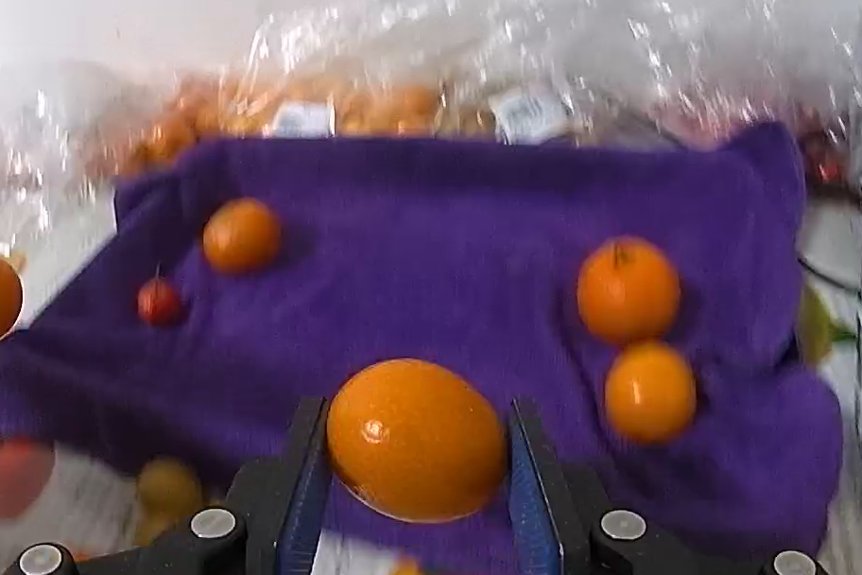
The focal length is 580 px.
The width of the orange oval fruit at x=414, y=440 is 35 mm.
From the camera's viewpoint, the farther of the purple towel and the orange oval fruit at x=414, y=440 is the purple towel.
